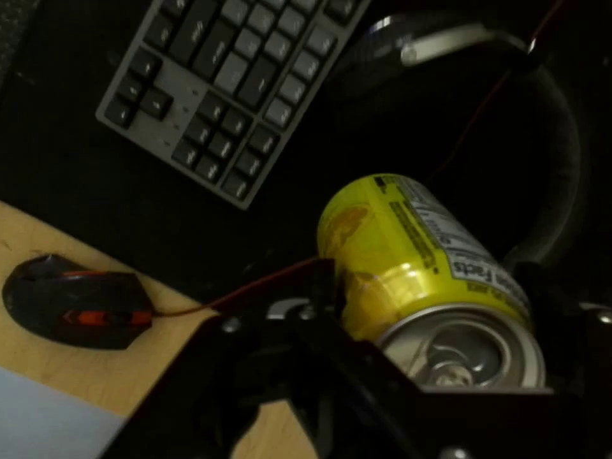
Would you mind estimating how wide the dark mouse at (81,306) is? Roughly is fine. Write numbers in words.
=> Sixty millimetres
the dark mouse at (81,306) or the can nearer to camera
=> The can
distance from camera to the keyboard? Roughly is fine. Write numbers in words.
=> Three hundred thirty-seven millimetres
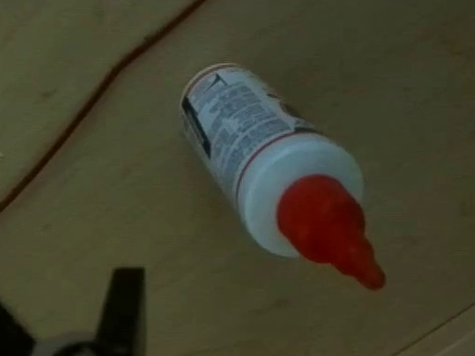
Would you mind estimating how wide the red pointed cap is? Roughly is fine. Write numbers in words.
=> Twenty-one millimetres
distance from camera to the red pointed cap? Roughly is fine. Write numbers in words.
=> One hundred ninety-five millimetres
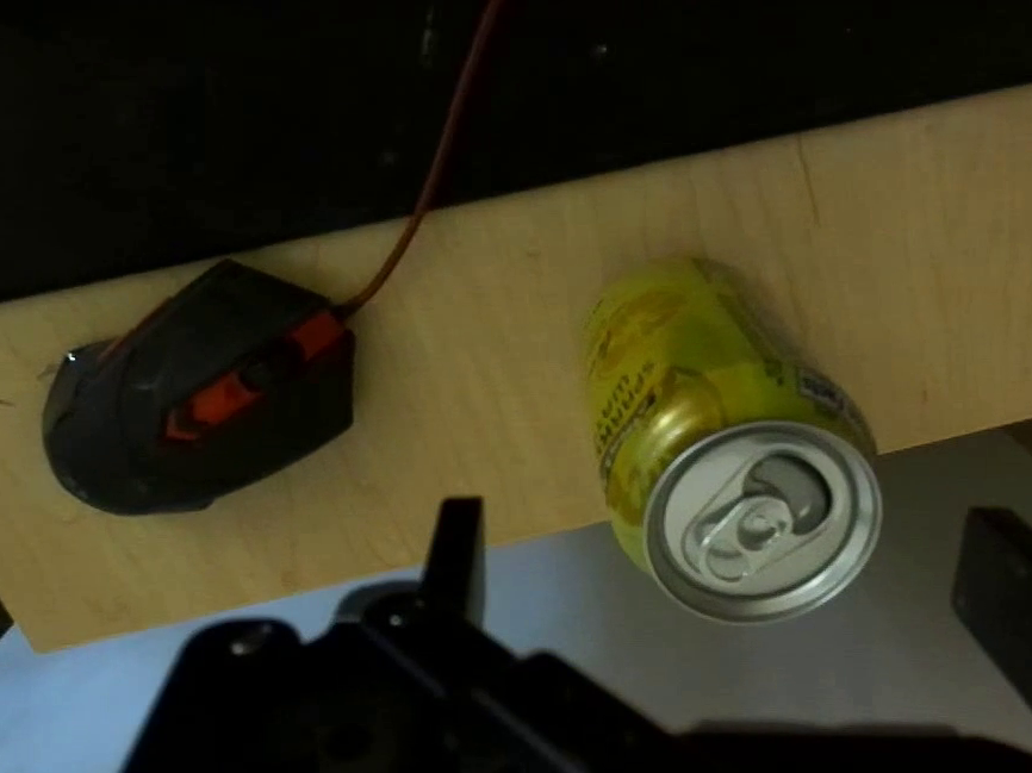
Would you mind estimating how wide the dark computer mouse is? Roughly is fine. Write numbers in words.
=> Sixty millimetres
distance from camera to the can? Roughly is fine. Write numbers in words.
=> One hundred eighty-two millimetres
